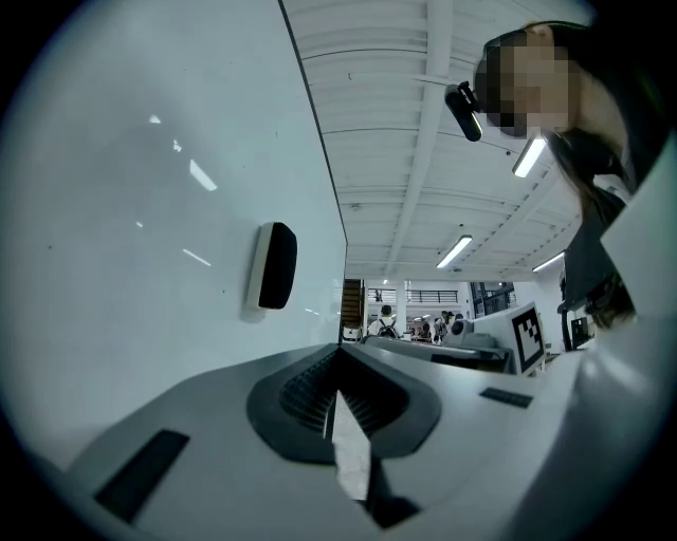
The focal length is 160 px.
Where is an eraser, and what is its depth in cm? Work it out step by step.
Position in the image: (276, 264)
Edge pixels: (266, 310), (281, 222)
Size in the image = sqrt((281 - 266)^2 + (310 - 222)^2) = 89 px
Physical size ≈ 11.4 cm
Depth = focal length * physical size / size in the image = 160 * 11.4 / 89 = 20.5 cm
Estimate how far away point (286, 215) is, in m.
0.267
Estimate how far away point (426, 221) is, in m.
2.413
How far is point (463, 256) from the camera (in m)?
3.214
